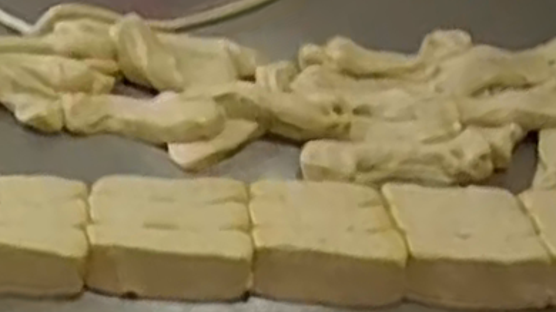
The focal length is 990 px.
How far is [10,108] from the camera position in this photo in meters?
0.86

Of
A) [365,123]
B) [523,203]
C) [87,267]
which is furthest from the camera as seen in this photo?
[365,123]

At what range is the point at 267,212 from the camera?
728 millimetres

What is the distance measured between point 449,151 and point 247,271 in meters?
0.24

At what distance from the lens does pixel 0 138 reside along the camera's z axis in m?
0.87

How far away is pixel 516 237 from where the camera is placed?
0.73m

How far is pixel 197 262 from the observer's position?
2.277ft

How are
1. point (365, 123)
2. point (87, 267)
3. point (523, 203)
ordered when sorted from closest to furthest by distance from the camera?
point (87, 267)
point (523, 203)
point (365, 123)

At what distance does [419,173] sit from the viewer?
0.85m

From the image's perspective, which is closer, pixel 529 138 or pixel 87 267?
pixel 87 267

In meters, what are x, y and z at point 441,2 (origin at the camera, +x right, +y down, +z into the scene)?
(0.346, -0.326, 2.117)

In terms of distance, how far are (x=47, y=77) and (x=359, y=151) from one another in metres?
0.28

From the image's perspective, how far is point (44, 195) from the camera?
2.370ft

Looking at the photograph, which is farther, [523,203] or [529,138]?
[529,138]

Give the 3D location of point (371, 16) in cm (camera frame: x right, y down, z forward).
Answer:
(19.8, -29.7, 212.0)

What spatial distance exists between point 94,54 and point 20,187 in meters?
0.23

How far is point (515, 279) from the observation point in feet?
2.35

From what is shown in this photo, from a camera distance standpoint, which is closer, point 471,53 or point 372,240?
point 372,240

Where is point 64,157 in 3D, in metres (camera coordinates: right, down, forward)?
(-0.185, 0.001, 0.857)

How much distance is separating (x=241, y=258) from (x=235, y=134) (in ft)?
0.63

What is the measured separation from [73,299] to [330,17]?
1.48 m

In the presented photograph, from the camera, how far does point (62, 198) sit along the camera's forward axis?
28.39 inches

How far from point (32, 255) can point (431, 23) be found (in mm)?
1568
